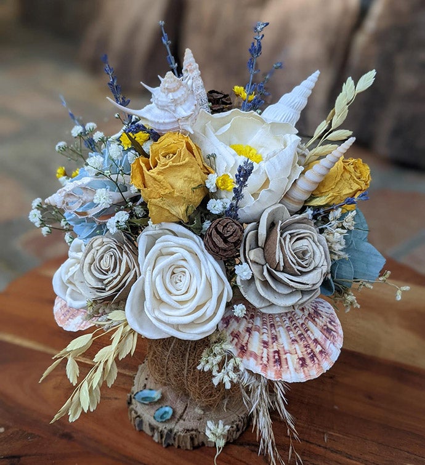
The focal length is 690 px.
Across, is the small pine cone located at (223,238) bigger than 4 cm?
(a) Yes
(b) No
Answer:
(b)
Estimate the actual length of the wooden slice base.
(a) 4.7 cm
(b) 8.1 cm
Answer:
(b)
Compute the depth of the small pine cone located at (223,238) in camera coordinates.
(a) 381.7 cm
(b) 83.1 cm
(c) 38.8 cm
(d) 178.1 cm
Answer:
(c)
